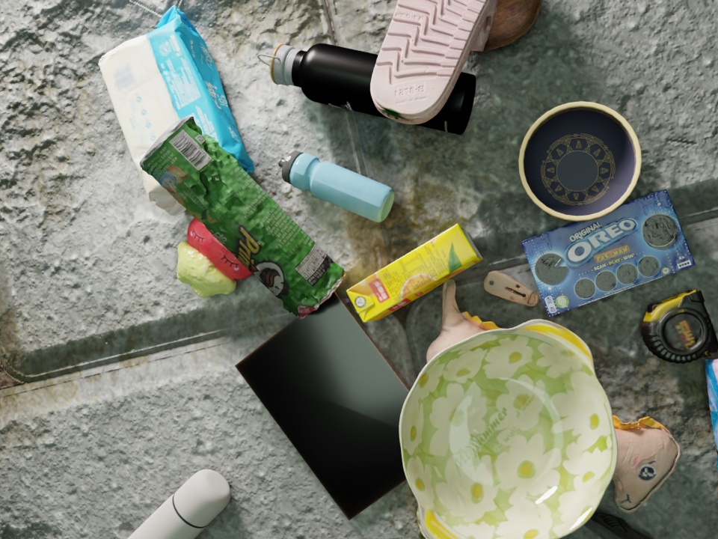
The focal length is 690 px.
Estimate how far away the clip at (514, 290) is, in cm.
69.6
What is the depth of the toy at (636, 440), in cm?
67.9
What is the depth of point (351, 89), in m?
0.68
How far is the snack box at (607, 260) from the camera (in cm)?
68.5
